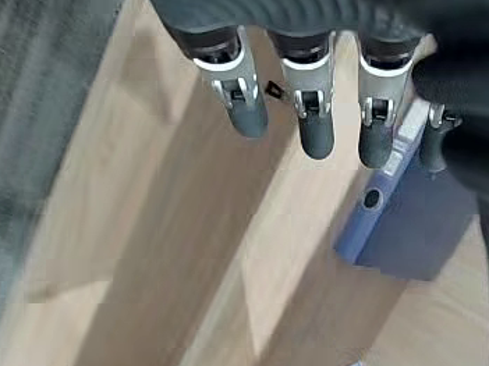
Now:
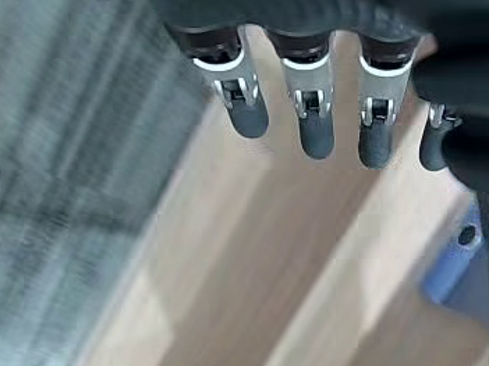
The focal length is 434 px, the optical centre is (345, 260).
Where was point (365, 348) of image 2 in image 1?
[288, 311]
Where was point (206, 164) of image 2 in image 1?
[102, 143]
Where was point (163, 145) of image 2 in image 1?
[49, 125]
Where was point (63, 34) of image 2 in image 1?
out of view
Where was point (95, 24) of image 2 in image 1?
out of view
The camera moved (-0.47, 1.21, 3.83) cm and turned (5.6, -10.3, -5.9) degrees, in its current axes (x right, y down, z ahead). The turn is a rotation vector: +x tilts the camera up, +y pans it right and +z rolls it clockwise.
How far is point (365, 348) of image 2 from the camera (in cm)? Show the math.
Match in image 1: (288, 311)
Lens distortion: small
With the camera's turn undone = (288, 311) rotated by (-5.6, 10.3, 5.9) degrees = (359, 352)
Shift in x = 359 - 365 = -6 px, too small to triangulate
Depth ≈ 47.0 cm
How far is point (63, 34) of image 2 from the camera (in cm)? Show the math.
Match in image 1: out of view, so can't triangulate
Depth ≈ 56.4 cm
